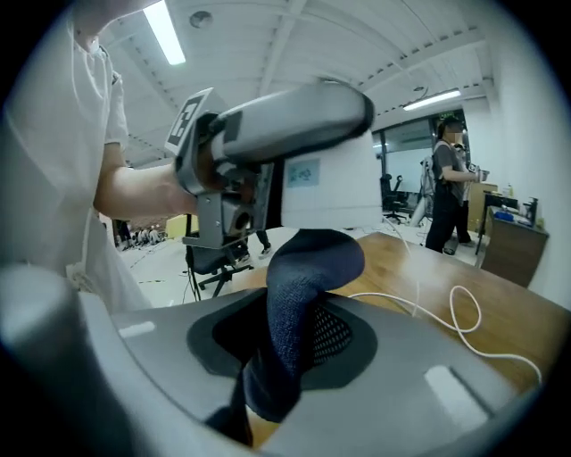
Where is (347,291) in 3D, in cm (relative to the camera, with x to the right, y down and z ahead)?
(13.1, 14.3, 25.8)

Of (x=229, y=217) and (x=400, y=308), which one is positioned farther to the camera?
(x=400, y=308)

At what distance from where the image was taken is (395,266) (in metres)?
0.293

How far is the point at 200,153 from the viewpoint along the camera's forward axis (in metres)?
0.112

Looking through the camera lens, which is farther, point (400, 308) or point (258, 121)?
point (400, 308)

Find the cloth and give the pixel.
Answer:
(300, 294)

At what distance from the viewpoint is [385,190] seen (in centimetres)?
274.1

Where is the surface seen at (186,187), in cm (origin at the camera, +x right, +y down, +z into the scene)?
(-10.1, -3.7, 11.7)

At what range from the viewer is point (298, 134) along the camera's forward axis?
9.5 cm

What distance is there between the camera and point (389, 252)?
14.33 inches

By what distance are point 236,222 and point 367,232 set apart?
2.722 meters

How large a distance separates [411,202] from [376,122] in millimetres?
2602

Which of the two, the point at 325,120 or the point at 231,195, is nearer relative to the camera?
the point at 325,120

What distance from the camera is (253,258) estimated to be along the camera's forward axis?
6.724 feet

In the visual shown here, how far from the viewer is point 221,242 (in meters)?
0.132

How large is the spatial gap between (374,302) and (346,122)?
11.37 inches

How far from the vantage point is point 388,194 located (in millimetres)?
2693

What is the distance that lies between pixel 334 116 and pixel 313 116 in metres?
0.018
